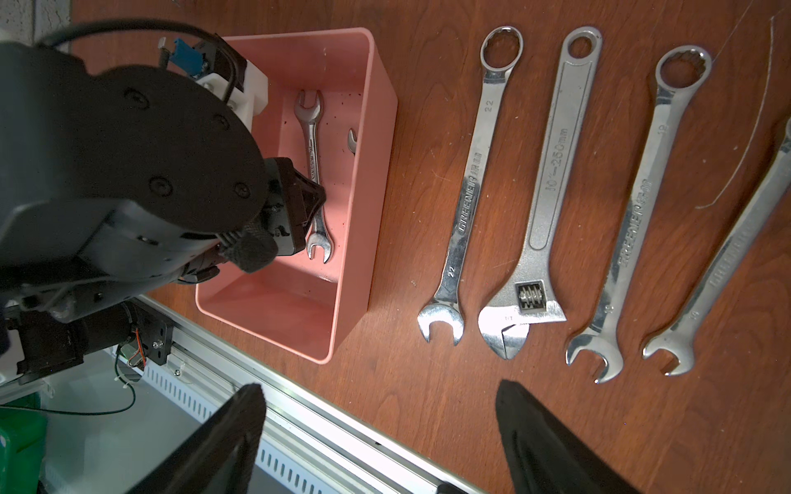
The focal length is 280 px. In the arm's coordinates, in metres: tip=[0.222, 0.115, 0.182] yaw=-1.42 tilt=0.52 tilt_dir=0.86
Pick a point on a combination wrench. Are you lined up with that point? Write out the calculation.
Combination wrench: pixel (309, 115)
Spot straight below the gripper: (453, 290)
Gap right in the image ~ -0.153 m
Gap up in the image ~ 0.162 m
Image right, in the arm's axes = (cos(yaw), sin(yaw)) = (cos(-1.42), sin(-1.42)) = (0.150, -0.989)
Image up, in the arm's axes = (-sin(yaw), cos(yaw)) = (0.989, 0.150)
Move = gap right * image right + gap up * image up = -0.153 * (0.150, -0.989) + 0.162 * (0.989, 0.150) = (0.137, 0.176) m
Target = tip + move = (0.222, 0.115) + (0.137, 0.176) = (0.359, 0.291) m
Length of the move = sqrt(0.137**2 + 0.176**2) = 0.223 m
Lined up (within 0.02 m)? 0.223 >= 0.02, so no
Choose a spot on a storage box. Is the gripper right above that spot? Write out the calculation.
Storage box: pixel (300, 302)
Spot straight below the gripper: (453, 290)
Gap right in the image ~ -0.163 m
Gap up in the image ~ -0.026 m
Image right, in the arm's axes = (cos(yaw), sin(yaw)) = (cos(-1.42), sin(-1.42)) = (0.150, -0.989)
Image up, in the arm's axes = (-sin(yaw), cos(yaw)) = (0.989, 0.150)
Move = gap right * image right + gap up * image up = -0.163 * (0.150, -0.989) + (-0.026) * (0.989, 0.150) = (-0.050, 0.157) m
Target = tip + move = (0.222, 0.115) + (-0.050, 0.157) = (0.172, 0.272) m
Length of the move = sqrt((-0.050)**2 + 0.157**2) = 0.165 m
Lined up (within 0.02 m)? 0.165 >= 0.02, so no
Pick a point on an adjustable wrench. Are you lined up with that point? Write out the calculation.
Adjustable wrench: pixel (523, 304)
Spot straight below the gripper: (453, 290)
Gap right in the image ~ 0.058 m
Gap up in the image ~ -0.005 m
Image right, in the arm's axes = (cos(yaw), sin(yaw)) = (cos(-1.42), sin(-1.42)) = (0.150, -0.989)
Image up, in the arm's axes = (-sin(yaw), cos(yaw)) = (0.989, 0.150)
Move = gap right * image right + gap up * image up = 0.058 * (0.150, -0.989) + (-0.005) * (0.989, 0.150) = (0.004, -0.058) m
Target = tip + move = (0.222, 0.115) + (0.004, -0.058) = (0.226, 0.057) m
Length of the move = sqrt(0.004**2 + (-0.058)**2) = 0.058 m
Lined up (within 0.02 m)? 0.058 >= 0.02, so no
